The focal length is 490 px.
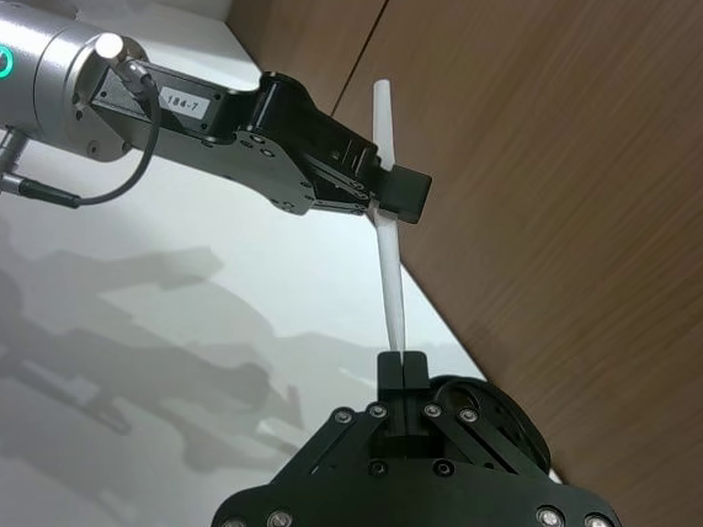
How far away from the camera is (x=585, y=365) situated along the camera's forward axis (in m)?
0.388

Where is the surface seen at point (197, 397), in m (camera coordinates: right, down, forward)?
(-0.100, 0.087, 0.319)

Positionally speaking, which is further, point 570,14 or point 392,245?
point 570,14

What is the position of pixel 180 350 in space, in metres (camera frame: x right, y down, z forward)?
(-0.118, 0.060, 0.337)

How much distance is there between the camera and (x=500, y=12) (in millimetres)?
427

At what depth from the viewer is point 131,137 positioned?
8.77 inches

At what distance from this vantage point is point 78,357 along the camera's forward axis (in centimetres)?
30.2

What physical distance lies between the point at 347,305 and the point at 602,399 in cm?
22.7

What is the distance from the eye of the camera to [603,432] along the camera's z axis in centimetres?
38.1

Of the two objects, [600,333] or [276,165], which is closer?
[276,165]

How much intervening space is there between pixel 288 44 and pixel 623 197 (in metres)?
0.529

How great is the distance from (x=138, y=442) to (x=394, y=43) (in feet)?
1.514

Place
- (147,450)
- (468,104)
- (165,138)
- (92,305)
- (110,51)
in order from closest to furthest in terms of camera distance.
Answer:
(110,51)
(165,138)
(147,450)
(92,305)
(468,104)

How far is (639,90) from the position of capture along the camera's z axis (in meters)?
0.342

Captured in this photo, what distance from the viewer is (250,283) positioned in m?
0.411

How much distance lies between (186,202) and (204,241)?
5.1 centimetres

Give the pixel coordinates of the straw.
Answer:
(392, 272)

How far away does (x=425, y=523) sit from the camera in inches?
4.16
